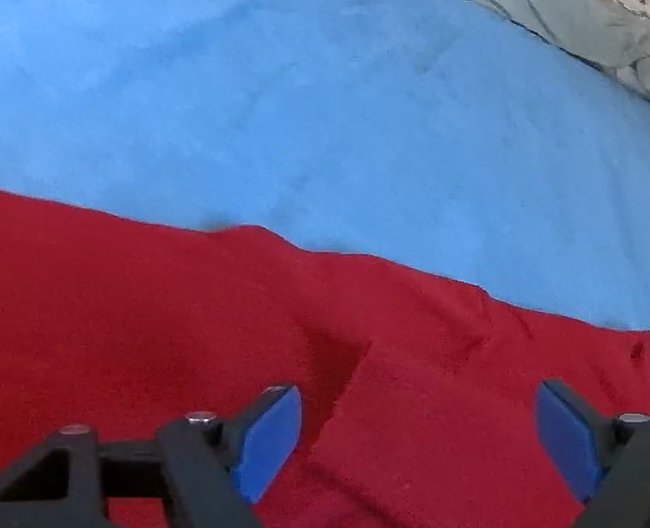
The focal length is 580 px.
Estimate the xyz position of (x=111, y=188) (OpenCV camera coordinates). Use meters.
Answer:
(-0.095, -0.032, 0.240)

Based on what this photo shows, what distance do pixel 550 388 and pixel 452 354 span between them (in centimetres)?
11.7

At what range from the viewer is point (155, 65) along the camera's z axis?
33.1cm

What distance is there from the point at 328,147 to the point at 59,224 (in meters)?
0.174

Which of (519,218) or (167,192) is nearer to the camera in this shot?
(167,192)

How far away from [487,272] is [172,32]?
26.6cm

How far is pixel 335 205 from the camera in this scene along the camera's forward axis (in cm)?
29.7

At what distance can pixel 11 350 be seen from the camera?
167mm

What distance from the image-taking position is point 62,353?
0.574 ft

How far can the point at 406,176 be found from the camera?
0.349 m

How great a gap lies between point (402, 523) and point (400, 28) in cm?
53.8

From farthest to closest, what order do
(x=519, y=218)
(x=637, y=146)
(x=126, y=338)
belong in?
1. (x=637, y=146)
2. (x=519, y=218)
3. (x=126, y=338)

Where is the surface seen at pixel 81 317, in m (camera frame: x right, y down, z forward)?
(-0.086, 0.018, 0.187)

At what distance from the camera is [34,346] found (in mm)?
172

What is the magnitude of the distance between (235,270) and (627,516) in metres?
0.186

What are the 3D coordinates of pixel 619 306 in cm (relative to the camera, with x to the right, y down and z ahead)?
(19.0, 2.8, 33.7)

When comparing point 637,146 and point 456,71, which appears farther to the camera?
point 637,146

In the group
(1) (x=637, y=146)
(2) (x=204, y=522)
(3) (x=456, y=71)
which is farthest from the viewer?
(1) (x=637, y=146)

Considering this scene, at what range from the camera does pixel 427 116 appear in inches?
17.15

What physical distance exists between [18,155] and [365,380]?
180mm

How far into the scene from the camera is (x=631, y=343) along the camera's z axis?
30.6cm

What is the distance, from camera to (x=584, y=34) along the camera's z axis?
0.921m

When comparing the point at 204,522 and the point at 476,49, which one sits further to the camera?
the point at 476,49
